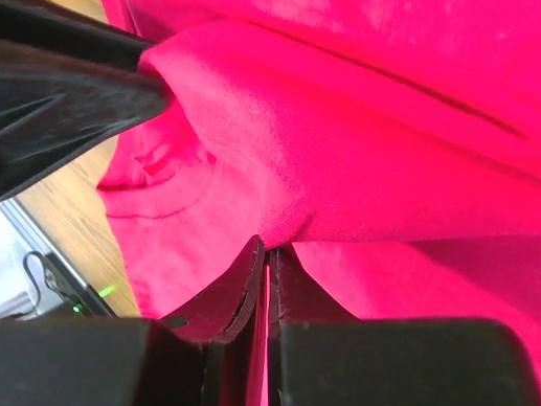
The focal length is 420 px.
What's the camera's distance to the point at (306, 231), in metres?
0.129 metres.
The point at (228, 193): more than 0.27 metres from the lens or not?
No.
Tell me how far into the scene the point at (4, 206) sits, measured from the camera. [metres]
0.614 metres.
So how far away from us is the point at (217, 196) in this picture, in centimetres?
21.6 centimetres.
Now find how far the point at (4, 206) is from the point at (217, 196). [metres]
0.538 metres.
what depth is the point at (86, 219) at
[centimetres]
38.8 centimetres.
